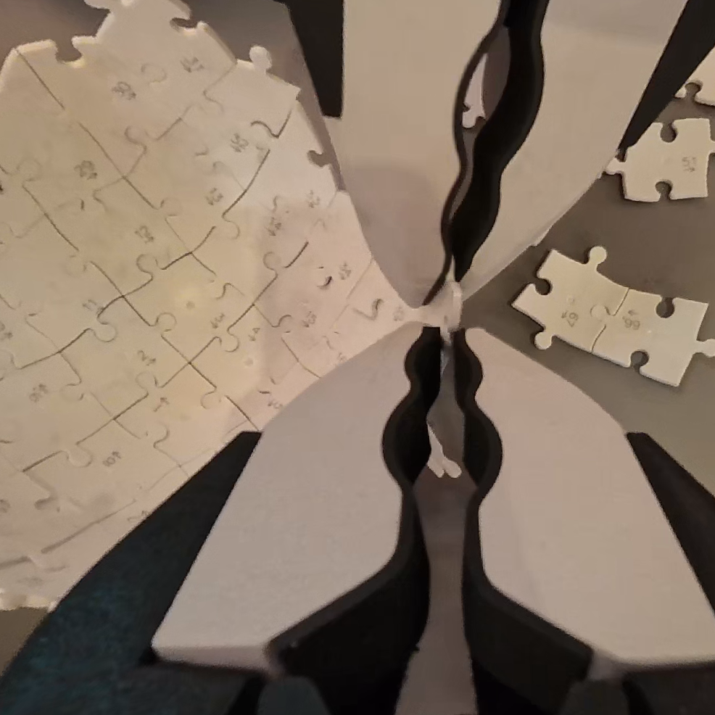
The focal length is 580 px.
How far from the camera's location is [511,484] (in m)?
0.08

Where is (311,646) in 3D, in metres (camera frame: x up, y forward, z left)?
(-0.032, 0.064, 0.004)

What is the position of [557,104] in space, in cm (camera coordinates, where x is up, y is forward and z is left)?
(4.8, 10.9, -3.9)

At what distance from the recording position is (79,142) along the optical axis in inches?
6.67

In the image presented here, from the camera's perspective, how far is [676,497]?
0.249 feet

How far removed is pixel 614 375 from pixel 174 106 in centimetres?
15.0

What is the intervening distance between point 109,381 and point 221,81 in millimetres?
91

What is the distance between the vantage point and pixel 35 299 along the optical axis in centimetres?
17.7

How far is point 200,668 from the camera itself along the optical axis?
0.06 metres

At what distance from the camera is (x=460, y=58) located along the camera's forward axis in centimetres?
10.2

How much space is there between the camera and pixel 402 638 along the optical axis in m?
0.07

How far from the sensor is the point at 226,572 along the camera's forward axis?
74 mm

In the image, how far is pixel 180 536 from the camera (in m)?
0.08

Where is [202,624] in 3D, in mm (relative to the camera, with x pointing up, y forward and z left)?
(-30, 68, 16)
